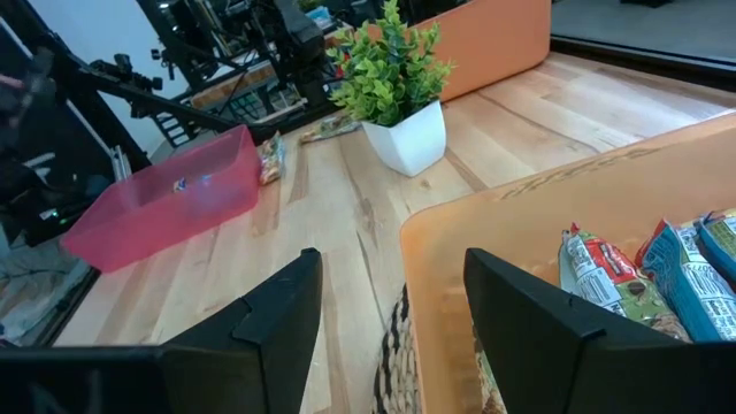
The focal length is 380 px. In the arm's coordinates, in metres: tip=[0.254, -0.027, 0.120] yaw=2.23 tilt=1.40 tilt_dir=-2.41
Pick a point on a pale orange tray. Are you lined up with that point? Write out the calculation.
Pale orange tray: pixel (665, 177)
Spot straight below the gripper: below the image
Error right in the image ≈ 0.139 m
Error up in the image ≈ 0.106 m
Image right, in the arm's axes = (cos(yaw), sin(yaw)) = (cos(2.23), sin(2.23)) = (-0.612, 0.790)
Image up, in the arm's axes = (-sin(yaw), cos(yaw)) = (-0.790, -0.612)
Move = error right × image right + error up × image up = 0.139 × (-0.612, 0.790) + 0.106 × (-0.790, -0.612) = (-0.169, 0.045) m
Goal = tip + move = (0.254, -0.027) + (-0.169, 0.045) = (0.085, 0.018) m
Length of the move = √((-0.169)² + 0.045²) = 0.175 m
Lined up (within 0.02 m)? 0.175 ≥ 0.02, so no
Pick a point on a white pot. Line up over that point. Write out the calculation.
White pot: pixel (409, 143)
Spot straight below the gripper: below the image
Error right in the image ≈ 0.003 m
Error up in the image ≈ 0.276 m
Image right, in the arm's axes = (cos(yaw), sin(yaw)) = (cos(2.23), sin(2.23)) = (-0.612, 0.790)
Image up, in the arm's axes = (-sin(yaw), cos(yaw)) = (-0.790, -0.612)
Move = error right × image right + error up × image up = 0.003 × (-0.612, 0.790) + 0.276 × (-0.790, -0.612) = (-0.220, -0.167) m
Goal = tip + move = (0.254, -0.027) + (-0.220, -0.167) = (0.034, -0.194) m
Length of the move = √((-0.220)² + (-0.167)²) = 0.276 m
Lined up already (within 0.02 m)? 0.276 ≥ 0.02, so no
